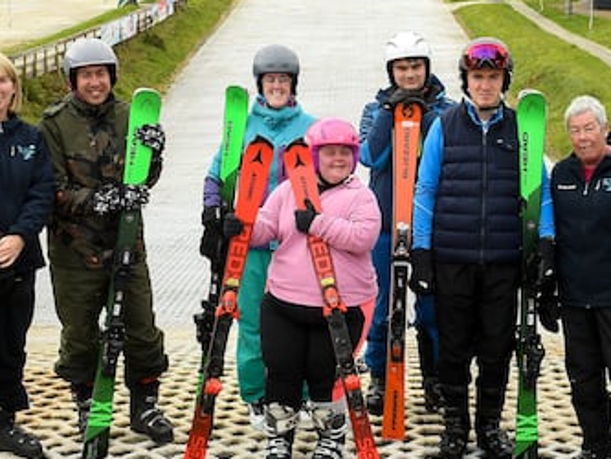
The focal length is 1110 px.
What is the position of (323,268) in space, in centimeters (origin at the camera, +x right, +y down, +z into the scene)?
(8, 17, 487)

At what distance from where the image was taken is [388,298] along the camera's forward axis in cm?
589

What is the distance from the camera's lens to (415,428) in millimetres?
5712

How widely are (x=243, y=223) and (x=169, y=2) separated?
37.9 metres

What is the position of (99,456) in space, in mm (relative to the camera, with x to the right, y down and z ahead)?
(-946, 1045, 5286)

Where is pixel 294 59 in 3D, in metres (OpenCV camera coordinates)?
(-0.05, -0.82, 5.37)

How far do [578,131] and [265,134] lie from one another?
1.46 m

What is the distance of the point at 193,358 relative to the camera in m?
7.66

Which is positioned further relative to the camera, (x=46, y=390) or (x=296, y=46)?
(x=296, y=46)

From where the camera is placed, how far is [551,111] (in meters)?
26.9

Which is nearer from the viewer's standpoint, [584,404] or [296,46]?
[584,404]

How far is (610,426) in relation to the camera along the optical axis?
504cm

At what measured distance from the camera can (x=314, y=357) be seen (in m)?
5.04

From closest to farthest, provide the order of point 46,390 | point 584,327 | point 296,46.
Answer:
1. point 584,327
2. point 46,390
3. point 296,46

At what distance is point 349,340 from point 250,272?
65 cm

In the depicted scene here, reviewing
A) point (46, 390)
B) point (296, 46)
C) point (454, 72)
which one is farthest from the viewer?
point (296, 46)

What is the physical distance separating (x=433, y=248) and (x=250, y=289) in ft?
2.95

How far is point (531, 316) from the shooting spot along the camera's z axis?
509cm

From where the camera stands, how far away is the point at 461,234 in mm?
5020

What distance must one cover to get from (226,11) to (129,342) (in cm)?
4321

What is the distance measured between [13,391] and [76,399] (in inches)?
13.8

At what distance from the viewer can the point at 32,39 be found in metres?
38.9

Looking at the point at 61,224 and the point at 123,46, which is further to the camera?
the point at 123,46
